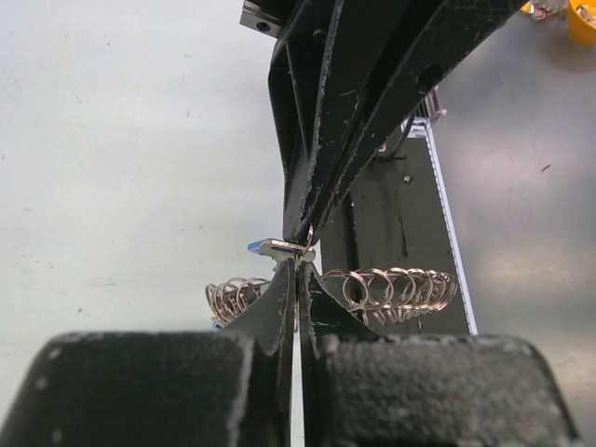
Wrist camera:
Which object, point <287, 219> or point <360, 223>, has more distance to the camera?
A: point <287, 219>
B: point <360, 223>
B: point <360, 223>
Which object, point <521, 217> or point <548, 344>, has more distance to the camera?
A: point <548, 344>
B: point <521, 217>
B: point <521, 217>
Which object, point <210, 248> or point <276, 23>, has more distance to the camera?
A: point <276, 23>
B: point <210, 248>
B: point <210, 248>
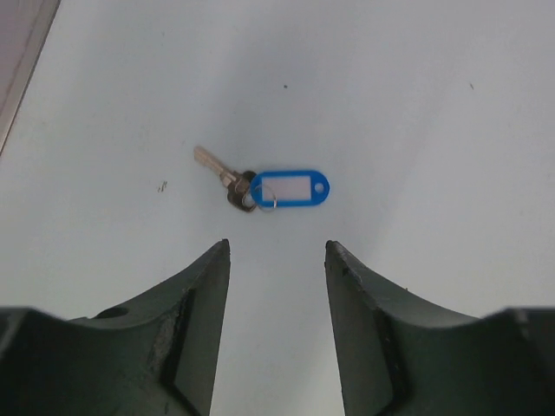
Which object, point <192, 355> or point <369, 116>, has more distance to the camera?
A: point <192, 355>
B: point <369, 116>
B: point <369, 116>
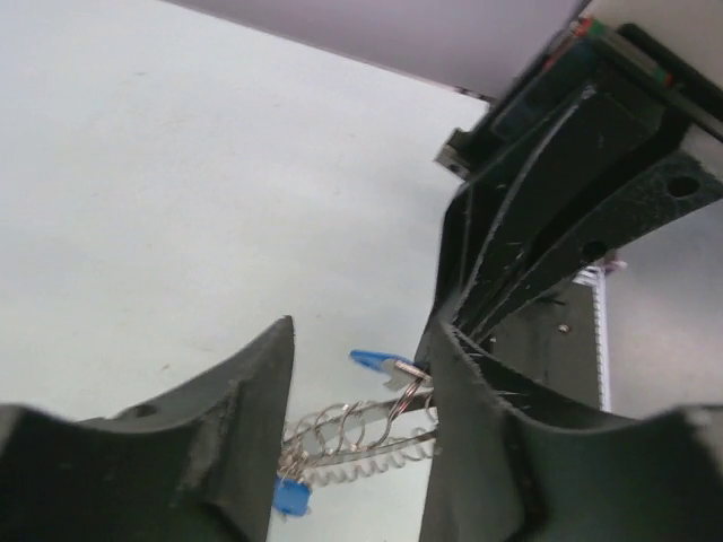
Which object, point <34, 127> or point <88, 19>, has more distance to the camera?
A: point <34, 127>
B: point <88, 19>
B: point <88, 19>
